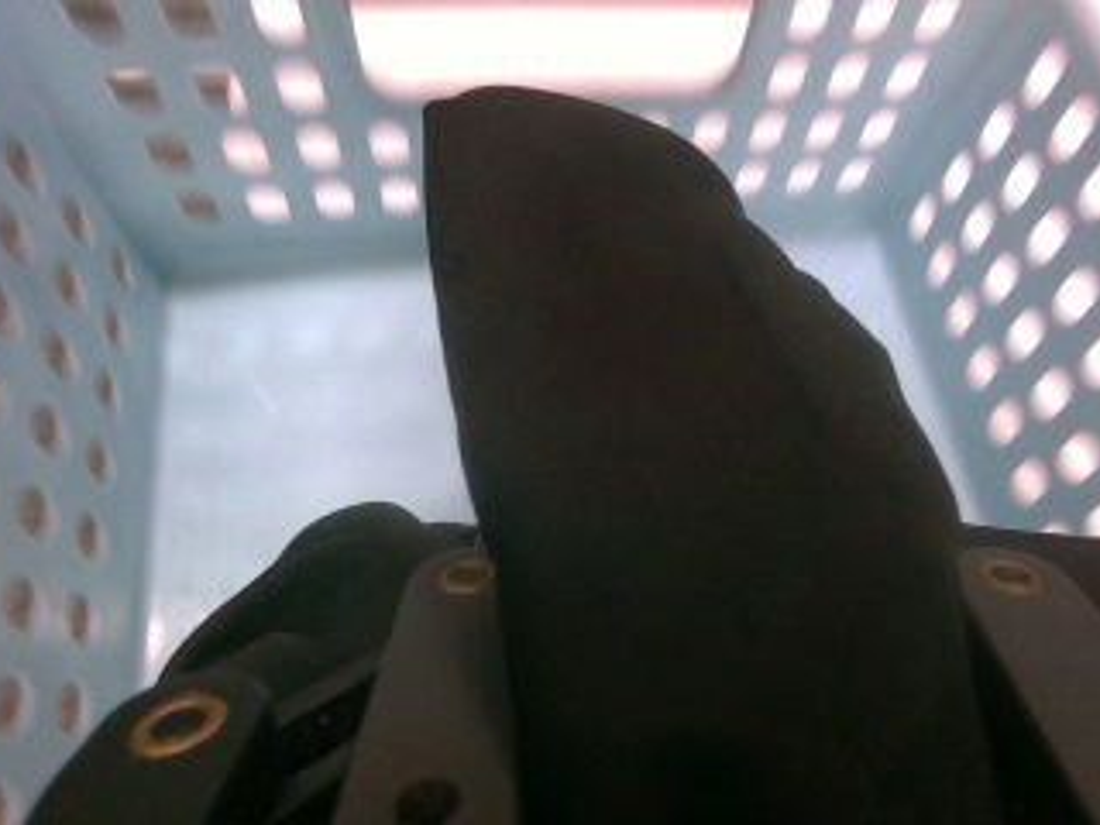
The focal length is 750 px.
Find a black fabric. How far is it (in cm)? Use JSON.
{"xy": [713, 500], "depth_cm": 7.5}
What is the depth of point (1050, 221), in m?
0.159
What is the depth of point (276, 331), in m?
0.184
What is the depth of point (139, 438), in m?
0.164
